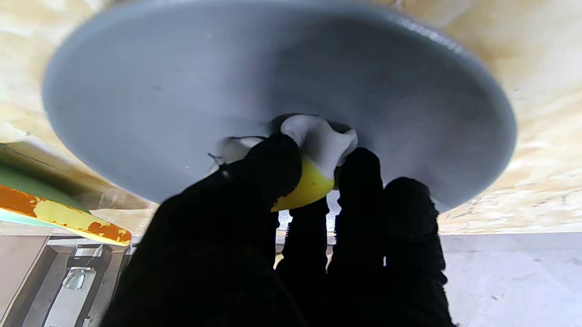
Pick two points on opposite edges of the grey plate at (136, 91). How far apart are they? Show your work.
Physical size: about 13.4 cm
Opposite edges: (42, 94), (512, 110)
Apparent size = sqrt((512 - 42)^2 + (110 - 94)^2) = 470 px
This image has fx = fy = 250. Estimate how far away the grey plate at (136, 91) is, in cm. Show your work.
Distance = focal length * physical size / apparent size = 250 * 13.4 / 470 = 7.1 cm
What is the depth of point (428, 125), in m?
0.08
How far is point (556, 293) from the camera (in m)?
0.25
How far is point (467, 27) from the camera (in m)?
0.07
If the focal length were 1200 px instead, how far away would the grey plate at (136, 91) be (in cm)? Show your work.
Distance = focal length * physical size / apparent size = 1200 * 13.4 / 470 = 34.2 cm
